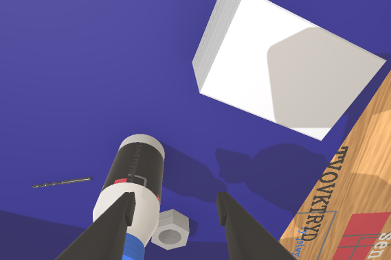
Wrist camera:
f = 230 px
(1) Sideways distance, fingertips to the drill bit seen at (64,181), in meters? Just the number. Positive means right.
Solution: -0.112
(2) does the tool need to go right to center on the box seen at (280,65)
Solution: yes
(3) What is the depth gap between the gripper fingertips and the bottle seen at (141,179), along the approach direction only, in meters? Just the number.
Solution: 0.038
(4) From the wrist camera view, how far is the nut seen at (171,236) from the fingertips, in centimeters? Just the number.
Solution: 17.0
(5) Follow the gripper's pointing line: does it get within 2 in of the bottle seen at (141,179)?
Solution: yes
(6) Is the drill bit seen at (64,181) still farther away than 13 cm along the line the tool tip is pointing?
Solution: no
